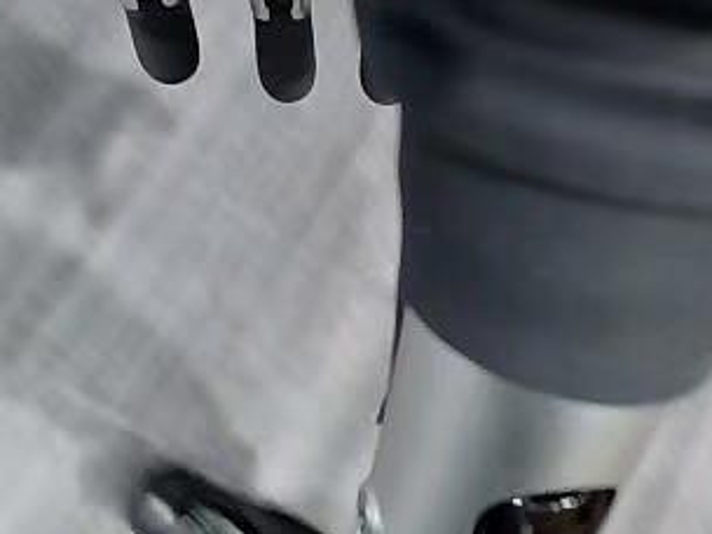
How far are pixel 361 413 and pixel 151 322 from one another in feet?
0.626

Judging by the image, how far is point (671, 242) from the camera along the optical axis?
7.1 cm

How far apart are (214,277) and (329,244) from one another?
0.331 feet

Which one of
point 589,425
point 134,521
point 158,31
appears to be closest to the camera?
point 589,425

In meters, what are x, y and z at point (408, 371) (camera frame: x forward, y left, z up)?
(0.096, -0.007, -0.014)

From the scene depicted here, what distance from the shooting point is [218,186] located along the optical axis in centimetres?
60.1

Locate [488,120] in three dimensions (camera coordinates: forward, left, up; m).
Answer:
(0.069, -0.013, 0.014)

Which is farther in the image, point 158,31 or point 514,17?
point 158,31

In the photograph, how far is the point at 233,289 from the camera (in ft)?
1.947

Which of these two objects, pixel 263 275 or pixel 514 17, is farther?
pixel 263 275

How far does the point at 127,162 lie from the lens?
0.590 m

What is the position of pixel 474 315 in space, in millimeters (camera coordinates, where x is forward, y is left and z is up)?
(82, -14, -6)

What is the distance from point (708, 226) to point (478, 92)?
0.088 ft

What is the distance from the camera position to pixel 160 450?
57.2 cm

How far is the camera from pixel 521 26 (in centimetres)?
6.5

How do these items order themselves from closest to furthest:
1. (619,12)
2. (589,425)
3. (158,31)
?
(619,12) → (589,425) → (158,31)

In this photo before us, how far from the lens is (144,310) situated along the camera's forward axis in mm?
580

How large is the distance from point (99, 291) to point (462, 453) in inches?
20.93

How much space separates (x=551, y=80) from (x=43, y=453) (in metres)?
0.582

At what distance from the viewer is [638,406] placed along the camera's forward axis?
8.3 cm

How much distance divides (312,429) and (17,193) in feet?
1.001

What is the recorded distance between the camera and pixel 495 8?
6.6 centimetres

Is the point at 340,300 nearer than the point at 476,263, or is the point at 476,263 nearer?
the point at 476,263
